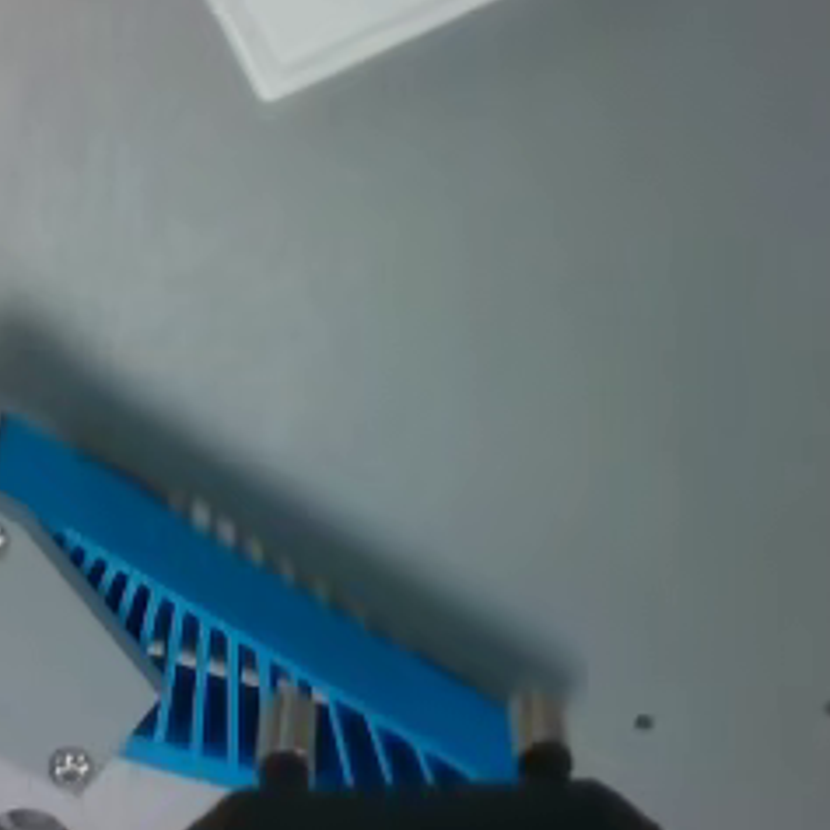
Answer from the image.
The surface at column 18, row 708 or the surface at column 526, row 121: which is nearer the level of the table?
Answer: the surface at column 526, row 121
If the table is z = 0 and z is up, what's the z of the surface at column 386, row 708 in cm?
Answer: 2.7 centimeters
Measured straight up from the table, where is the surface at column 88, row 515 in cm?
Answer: 2.7 centimeters
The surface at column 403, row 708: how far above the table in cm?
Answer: 2.4 centimeters
